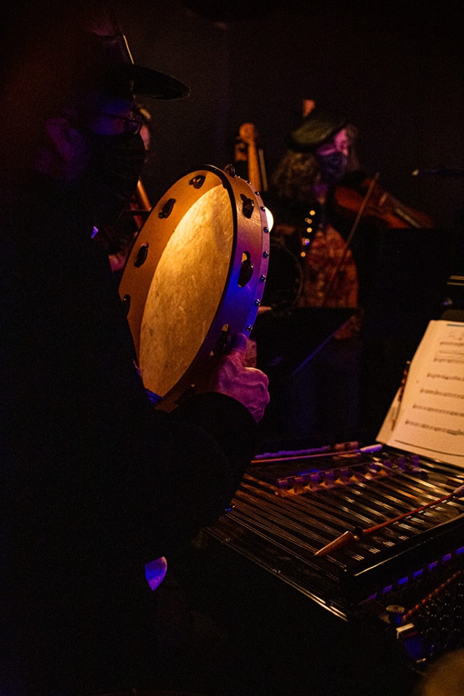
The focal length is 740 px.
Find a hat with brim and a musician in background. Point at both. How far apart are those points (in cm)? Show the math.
Hat with brim: pixel (315, 130), depth ≈ 273.5 cm
Musician in background: pixel (320, 272), depth ≈ 258.7 cm
Gap across the image ≈ 53.8 cm
Depth gap = 273.5 - 258.7 = 14.8 cm
Distance = √(gap across the image² + depth gap²) = √(53.8² + 14.8²) = 55.8 cm
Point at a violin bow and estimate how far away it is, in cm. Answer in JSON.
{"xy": [351, 236], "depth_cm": 252.3}
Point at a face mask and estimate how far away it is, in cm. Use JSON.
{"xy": [111, 175], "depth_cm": 115.7}
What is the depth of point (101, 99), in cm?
111.5
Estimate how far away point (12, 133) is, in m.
1.078
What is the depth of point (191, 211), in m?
1.364
